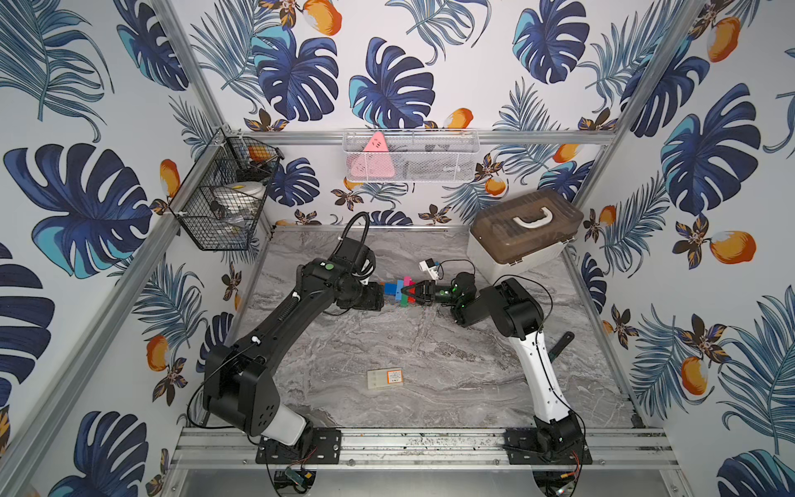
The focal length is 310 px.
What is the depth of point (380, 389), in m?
0.85
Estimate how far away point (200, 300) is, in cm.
86.3
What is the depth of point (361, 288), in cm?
71.6
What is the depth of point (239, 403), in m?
0.43
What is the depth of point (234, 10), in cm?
72.1
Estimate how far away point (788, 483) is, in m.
0.53
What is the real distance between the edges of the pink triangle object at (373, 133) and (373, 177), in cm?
12.7
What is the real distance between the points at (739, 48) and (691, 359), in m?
0.66
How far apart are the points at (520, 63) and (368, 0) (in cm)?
40.8
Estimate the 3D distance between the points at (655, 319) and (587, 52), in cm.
71.2
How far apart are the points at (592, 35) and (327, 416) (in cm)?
117.2
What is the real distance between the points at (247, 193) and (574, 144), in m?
1.01
